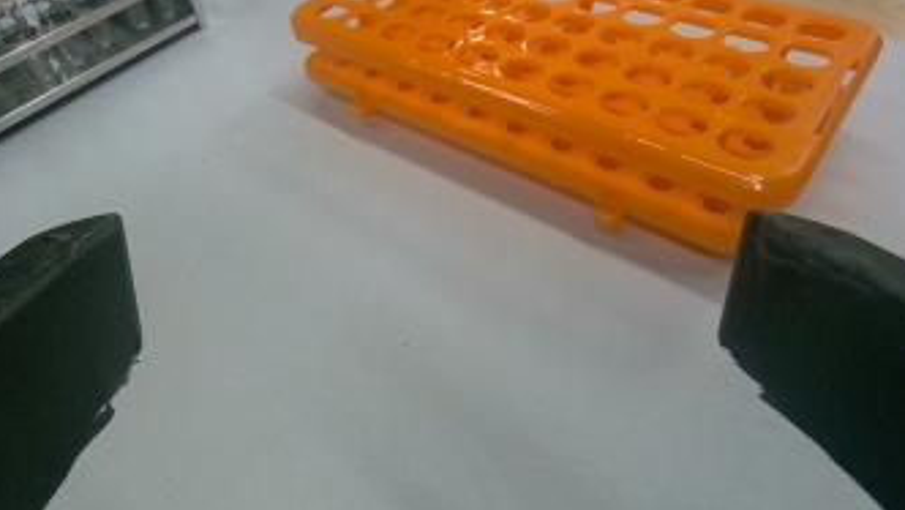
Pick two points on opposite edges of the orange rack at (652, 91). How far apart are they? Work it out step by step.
True size ~ 23.3 cm
Edge pixels: (296, 27), (823, 144)
Size in the image = sqrt((823 - 296)**2 + (144 - 27)**2) = 540 px
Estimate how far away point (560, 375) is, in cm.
20.7
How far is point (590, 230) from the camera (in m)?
0.251
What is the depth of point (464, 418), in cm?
19.9
